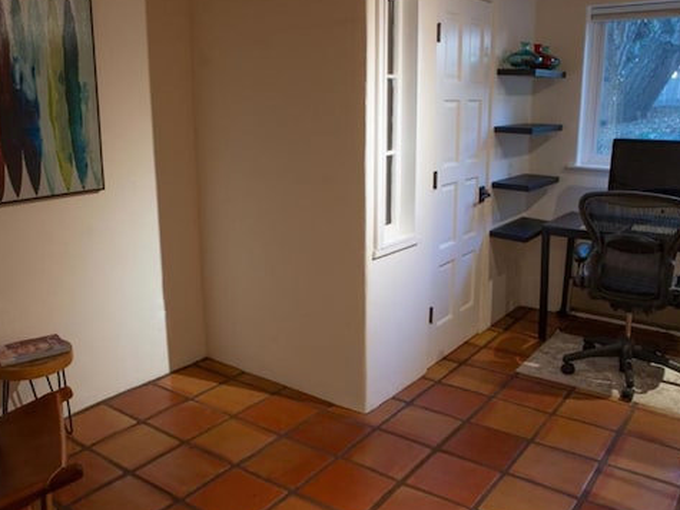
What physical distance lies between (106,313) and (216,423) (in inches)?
30.9

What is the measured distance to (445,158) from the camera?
3.49m

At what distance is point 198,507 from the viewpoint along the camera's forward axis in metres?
2.38

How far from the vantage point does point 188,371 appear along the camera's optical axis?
3.53m

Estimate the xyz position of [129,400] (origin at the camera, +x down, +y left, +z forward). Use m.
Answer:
(0.74, 1.08, 3.19)

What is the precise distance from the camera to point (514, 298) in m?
4.61

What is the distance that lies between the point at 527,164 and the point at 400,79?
173 cm

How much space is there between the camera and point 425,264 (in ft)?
11.2

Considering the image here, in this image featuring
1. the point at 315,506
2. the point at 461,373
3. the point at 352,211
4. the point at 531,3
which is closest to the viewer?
the point at 315,506

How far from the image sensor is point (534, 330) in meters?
4.19

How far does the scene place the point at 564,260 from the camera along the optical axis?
4488mm

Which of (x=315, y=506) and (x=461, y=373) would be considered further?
(x=461, y=373)

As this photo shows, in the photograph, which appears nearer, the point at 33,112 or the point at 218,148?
the point at 33,112

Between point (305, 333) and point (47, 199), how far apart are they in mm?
1381

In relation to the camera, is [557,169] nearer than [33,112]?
No

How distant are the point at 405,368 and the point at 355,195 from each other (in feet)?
3.42

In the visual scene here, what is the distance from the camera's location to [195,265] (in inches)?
140

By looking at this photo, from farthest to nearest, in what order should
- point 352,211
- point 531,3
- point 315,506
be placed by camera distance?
point 531,3 → point 352,211 → point 315,506

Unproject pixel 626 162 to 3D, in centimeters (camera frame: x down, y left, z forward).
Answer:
(-56, -172, 386)

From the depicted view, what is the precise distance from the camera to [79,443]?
9.13ft

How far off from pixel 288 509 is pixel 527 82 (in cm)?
325

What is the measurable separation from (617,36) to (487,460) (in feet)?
9.79

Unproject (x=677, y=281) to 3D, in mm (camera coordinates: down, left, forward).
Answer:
(135, -1747, 3346)
